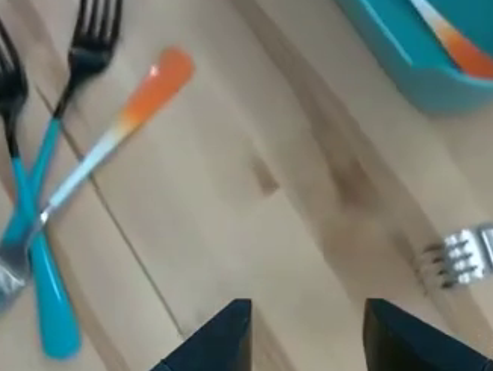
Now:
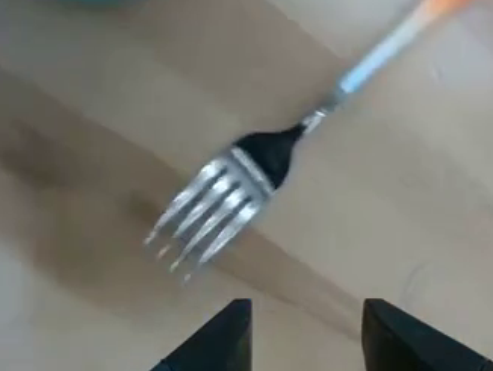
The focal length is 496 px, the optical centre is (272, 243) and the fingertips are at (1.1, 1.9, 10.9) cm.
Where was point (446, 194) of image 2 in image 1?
out of view
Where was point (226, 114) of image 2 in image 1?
[481, 207]
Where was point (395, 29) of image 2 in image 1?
out of view
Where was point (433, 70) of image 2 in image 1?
out of view
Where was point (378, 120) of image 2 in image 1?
out of view
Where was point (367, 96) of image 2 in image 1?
out of view
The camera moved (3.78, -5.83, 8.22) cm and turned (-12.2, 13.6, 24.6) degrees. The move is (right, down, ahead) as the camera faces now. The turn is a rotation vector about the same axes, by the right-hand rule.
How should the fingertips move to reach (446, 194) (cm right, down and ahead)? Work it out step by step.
In image 1: out of view, so can't triangulate
Estimated depth ≈ 21.1 cm
Right of the camera = (x − centre x) × depth ÷ focal length = (446 − 272) × 21.1 ÷ 496 = 7.4 cm
Down from the camera = (y − centre y) × depth ÷ focal length = (194 − 243) × 21.1 ÷ 496 = -2.1 cm
Offset = (right, down, depth) − fingertips = (7.4, -2.1, 21.1) − (1.1, 1.9, 10.9) = (6.3, -4.0, 10.2) cm
Between the fingers? no
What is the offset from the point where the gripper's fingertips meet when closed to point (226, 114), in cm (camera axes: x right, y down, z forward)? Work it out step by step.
In image 1: (481, 207)
Lens distortion: small
Without the rotation = (481, 207) rotated by (12.2, -13.6, -24.6) degrees = (308, 46)
Shift in x = 308 − 226 = 82 px
Pixels from centre = 308 − 272 = 36 px
Depth = (focal length × move right − pixels from centre × move ahead) ÷ shift = (496 × 3.78 − 36 × 8.22) ÷ 82 = (1874.88 − 295.92) ÷ 82 = 1578.96 ÷ 82 = 19.3 cm
Right of the camera = (x − centre x) × depth ÷ focal length = (226 − 272) × 19.3 ÷ 496 = -1.8 cm
Down from the camera = (y − centre y) × depth ÷ focal length = (114 − 243) × 19.3 ÷ 496 = -5.0 cm
Offset = (right, down, depth) − fingertips = (-1.8, -5.0, 19.3) − (1.1, 1.9, 10.9) = (-2.9, -6.9, 8.4) cm
Between the fingers? no
